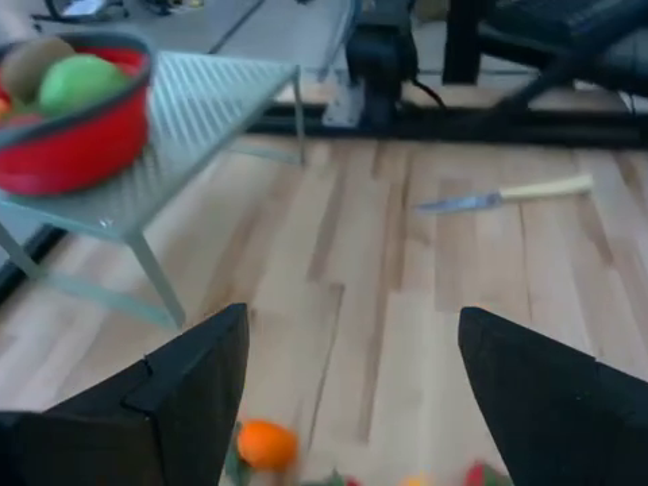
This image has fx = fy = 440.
**Question:** How far is the brown kiwi at x=29, y=61 from the end of the gripper fingers?
**Answer:** Straight-line range from the fingertips to the brown kiwi at x=29, y=61: 41.7 centimetres.

